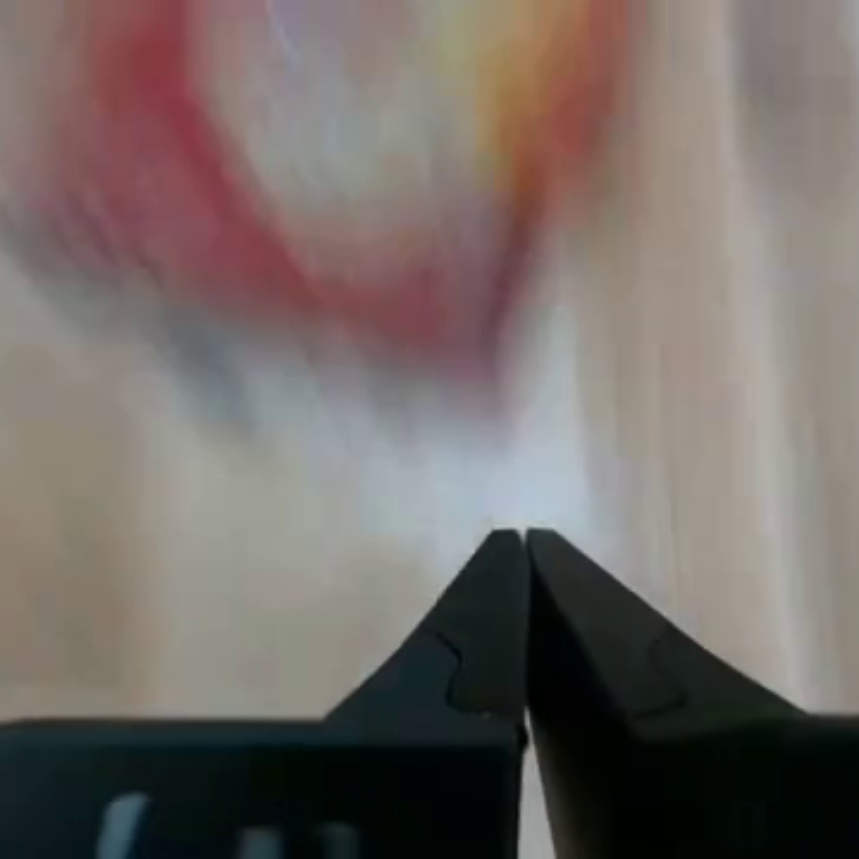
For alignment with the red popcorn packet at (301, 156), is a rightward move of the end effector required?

No.

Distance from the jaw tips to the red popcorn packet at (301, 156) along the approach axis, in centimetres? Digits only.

7.1

